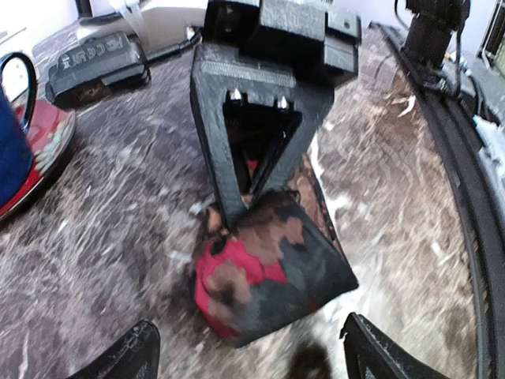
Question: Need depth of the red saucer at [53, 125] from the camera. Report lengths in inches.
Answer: about 7.6 in

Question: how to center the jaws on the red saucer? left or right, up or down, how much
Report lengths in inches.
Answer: left 6.8 in, up 2.4 in

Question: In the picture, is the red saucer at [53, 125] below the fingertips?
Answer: no

